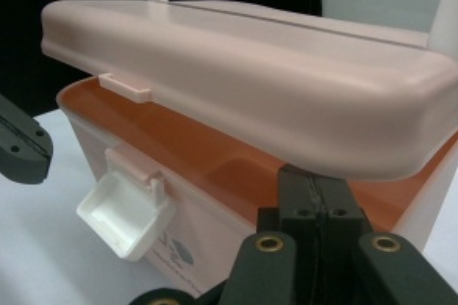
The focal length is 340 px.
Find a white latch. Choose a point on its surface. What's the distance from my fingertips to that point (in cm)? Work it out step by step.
Where the fingertips would meet: pixel (304, 188), depth ~ 11.2 cm
White latch: pixel (127, 207), depth ~ 15.6 cm
Ahead = object depth - fingertip depth = 15.6 - 11.2 = 4.4 cm
Right of the fingertips ~ -7.8 cm
Down from the fingertips ~ 1.1 cm
Total distance = sqrt(ahead**2 + right**2 + down**2) = sqrt(4.4**2 + (-7.8)**2 + 1.1**2) = 9.0 cm
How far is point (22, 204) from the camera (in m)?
0.317
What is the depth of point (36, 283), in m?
0.249
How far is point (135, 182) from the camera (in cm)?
15.0
